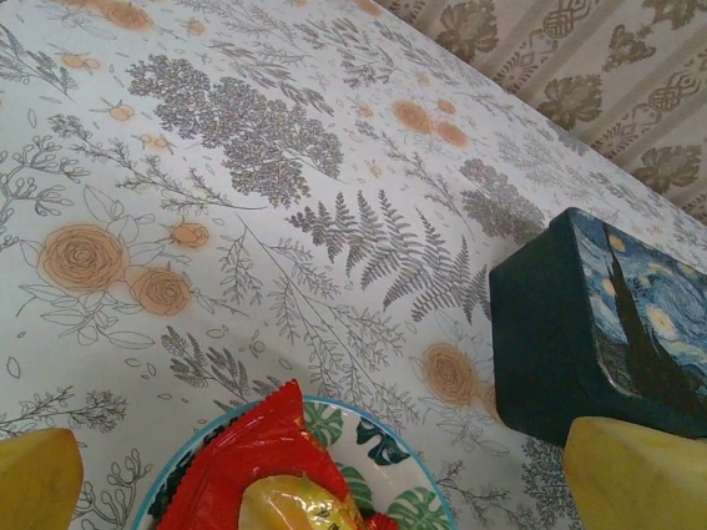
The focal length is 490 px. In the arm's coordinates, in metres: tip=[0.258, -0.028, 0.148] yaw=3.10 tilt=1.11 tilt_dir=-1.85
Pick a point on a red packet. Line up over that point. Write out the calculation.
Red packet: pixel (264, 469)
Going straight down, the gripper lands at: (211, 510)
Error right in the picture ≈ 0.020 m
Error up in the picture ≈ 0.017 m
Picture right, in the arm's axes = (cos(yaw), sin(yaw)) = (cos(3.10), sin(3.10)) = (-0.999, 0.042)
Picture up, in the arm's axes = (-sin(yaw), cos(yaw)) = (-0.042, -0.999)
Move = error right × picture right + error up × picture up = 0.020 × (-0.999, 0.042) + 0.017 × (-0.042, -0.999) = (-0.021, -0.016) m
Target = tip + move = (0.258, -0.028) + (-0.021, -0.016) = (0.237, -0.044) m
Distance to move = √((-0.021)² + (-0.016)²) = 0.026 m
Lined up already (within 0.02 m)? 0.026 ≥ 0.02, so no
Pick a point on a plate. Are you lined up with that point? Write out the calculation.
Plate: pixel (418, 509)
Going straight down, the gripper lands at: (211, 510)
Error right in the picture ≈ 0.085 m
Error up in the picture ≈ 0.007 m
Picture right, in the arm's axes = (cos(yaw), sin(yaw)) = (cos(3.10), sin(3.10)) = (-0.999, 0.042)
Picture up, in the arm's axes = (-sin(yaw), cos(yaw)) = (-0.042, -0.999)
Move = error right × picture right + error up × picture up = 0.085 × (-0.999, 0.042) + 0.007 × (-0.042, -0.999) = (-0.085, -0.003) m
Target = tip + move = (0.258, -0.028) + (-0.085, -0.003) = (0.173, -0.031) m
Distance to move = √((-0.085)² + (-0.003)²) = 0.085 m
Lined up (within 0.02 m)? 0.085 ≥ 0.02, so no
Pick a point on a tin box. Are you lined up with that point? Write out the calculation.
Tin box: pixel (607, 332)
Going straight down, the gripper lands at: (211, 510)
Error right in the picture ≈ 0.194 m
Error up in the picture ≈ 0.092 m
Picture right, in the arm's axes = (cos(yaw), sin(yaw)) = (cos(3.10), sin(3.10)) = (-0.999, 0.042)
Picture up, in the arm's axes = (-sin(yaw), cos(yaw)) = (-0.042, -0.999)
Move = error right × picture right + error up × picture up = 0.194 × (-0.999, 0.042) + 0.092 × (-0.042, -0.999) = (-0.198, -0.084) m
Target = tip + move = (0.258, -0.028) + (-0.198, -0.084) = (0.060, -0.112) m
Distance to move = √((-0.198)² + (-0.084)²) = 0.215 m
Lined up (within 0.02 m)? 0.215 ≥ 0.02, so no
